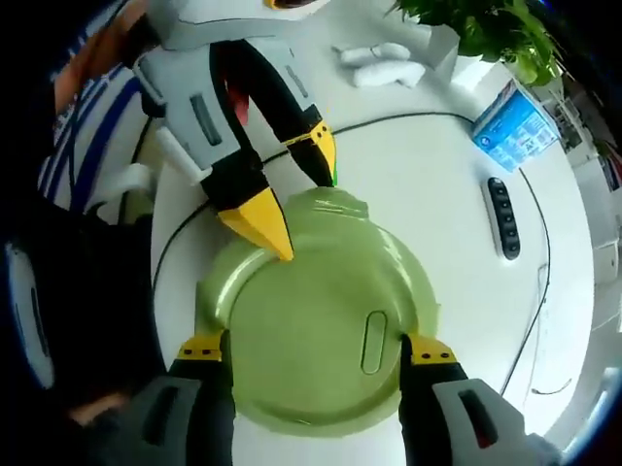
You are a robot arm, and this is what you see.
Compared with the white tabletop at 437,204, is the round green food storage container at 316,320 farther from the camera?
No

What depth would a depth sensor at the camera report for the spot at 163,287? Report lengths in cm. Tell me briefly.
18.5 cm.

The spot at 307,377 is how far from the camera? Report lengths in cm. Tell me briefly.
Looks like 10.1 cm.

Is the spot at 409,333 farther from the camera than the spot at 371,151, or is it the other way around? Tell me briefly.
The spot at 371,151 sits farther back.

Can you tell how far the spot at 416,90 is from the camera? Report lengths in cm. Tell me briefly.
About 25.7 cm.

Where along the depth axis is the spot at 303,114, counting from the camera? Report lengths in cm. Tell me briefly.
The depth is 10.9 cm.

